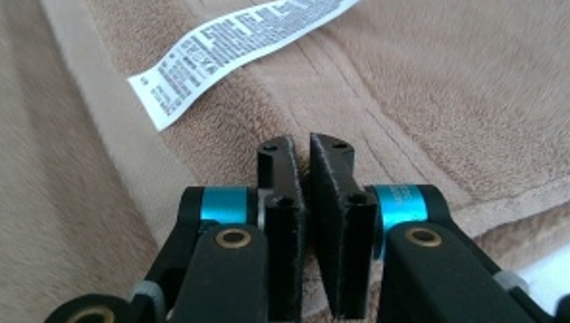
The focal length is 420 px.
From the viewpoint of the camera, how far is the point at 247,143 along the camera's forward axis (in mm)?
128

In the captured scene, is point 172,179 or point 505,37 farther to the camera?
point 505,37

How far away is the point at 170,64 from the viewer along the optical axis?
0.157m

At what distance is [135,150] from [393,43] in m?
0.112

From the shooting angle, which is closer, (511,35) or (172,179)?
(172,179)

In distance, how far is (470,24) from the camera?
0.602ft

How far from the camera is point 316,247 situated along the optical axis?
97 mm

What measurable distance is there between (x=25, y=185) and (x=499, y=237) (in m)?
0.156

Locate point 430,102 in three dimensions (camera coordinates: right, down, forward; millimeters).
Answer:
(52, -21, 155)

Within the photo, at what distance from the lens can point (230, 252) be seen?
67 mm

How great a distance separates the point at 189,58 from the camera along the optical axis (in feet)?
0.508

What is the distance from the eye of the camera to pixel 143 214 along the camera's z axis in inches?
4.66

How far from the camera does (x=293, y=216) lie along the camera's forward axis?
79 millimetres

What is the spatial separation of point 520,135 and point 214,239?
119mm

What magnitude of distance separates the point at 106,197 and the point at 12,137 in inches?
2.27

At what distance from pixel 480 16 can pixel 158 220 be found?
16.0cm

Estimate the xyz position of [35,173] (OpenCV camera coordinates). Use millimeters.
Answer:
(-92, 5, 148)

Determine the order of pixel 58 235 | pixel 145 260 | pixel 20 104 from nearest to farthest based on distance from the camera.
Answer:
pixel 145 260 < pixel 58 235 < pixel 20 104

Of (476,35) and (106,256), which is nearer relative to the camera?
(106,256)

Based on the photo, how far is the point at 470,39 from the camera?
17.8 centimetres

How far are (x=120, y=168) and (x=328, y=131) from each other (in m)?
0.068

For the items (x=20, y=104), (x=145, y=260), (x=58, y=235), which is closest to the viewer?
(x=145, y=260)

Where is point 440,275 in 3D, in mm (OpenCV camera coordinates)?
(22, 17, 63)
